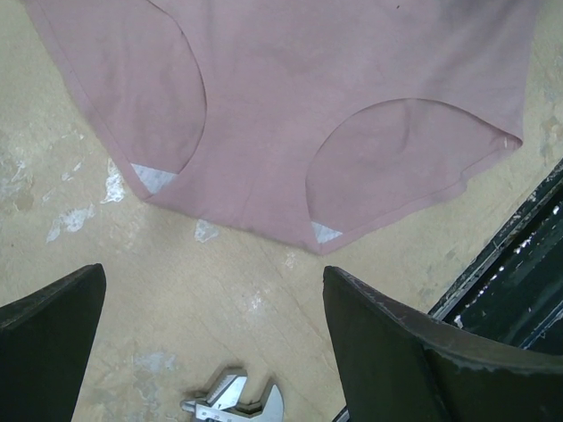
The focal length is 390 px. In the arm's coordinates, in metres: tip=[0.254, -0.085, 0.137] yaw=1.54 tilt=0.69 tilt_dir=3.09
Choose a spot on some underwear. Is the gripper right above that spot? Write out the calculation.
Underwear: pixel (298, 114)
Spot straight below the gripper: (215, 217)
Gap right in the image ≈ 0.057 m
Gap up in the image ≈ 0.072 m
Image right, in the arm's axes = (cos(yaw), sin(yaw)) = (cos(1.54), sin(1.54)) = (0.031, 1.000)
Image up, in the arm's axes = (-sin(yaw), cos(yaw)) = (-1.000, 0.031)
Move = gap right × image right + gap up × image up = 0.057 × (0.031, 1.000) + 0.072 × (-1.000, 0.031) = (-0.070, 0.059) m
Target = tip + move = (0.254, -0.085) + (-0.070, 0.059) = (0.184, -0.026) m
Distance to move = √((-0.070)² + 0.059²) = 0.092 m
Lined up (within 0.02 m)? 0.092 ≥ 0.02, so no
